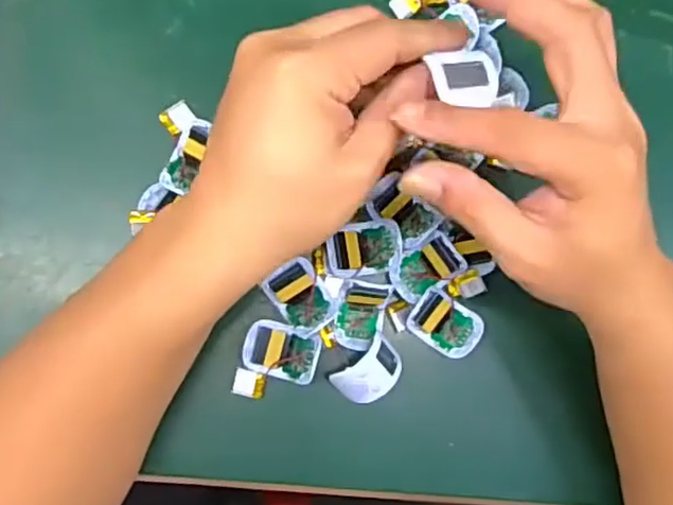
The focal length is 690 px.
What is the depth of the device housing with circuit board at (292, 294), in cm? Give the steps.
Edges: (281, 267), (317, 330)
Actual span: about 4.1 cm
Span in the image = sqrt((317 - 281)^2 + (330 - 267)^2) = 73 px
Depth = focal length * actual span / span in the image = 690 * 4.1 / 73 = 38.8 cm
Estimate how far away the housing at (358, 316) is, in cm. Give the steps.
Edges: (373, 282), (348, 350)
Actual span: about 4.1 cm
Span in the image = sqrt((373 - 348)^2 + (350 - 282)^2) = 72 px
Depth = focal length * actual span / span in the image = 690 * 4.1 / 72 = 39.3 cm
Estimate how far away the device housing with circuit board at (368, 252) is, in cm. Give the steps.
Edges: (326, 247), (401, 247)
Actual span: about 4.3 cm
Span in the image = 401 - 326 = 75 px
Depth = focal length * actual span / span in the image = 690 * 4.3 / 75 = 39.6 cm
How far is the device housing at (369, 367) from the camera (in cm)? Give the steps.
Edges: (341, 395), (395, 350)
Actual span: about 4.1 cm
Span in the image = sqrt((395 - 341)^2 + (395 - 350)^2) = 70 px
Depth = focal length * actual span / span in the image = 690 * 4.1 / 70 = 40.4 cm
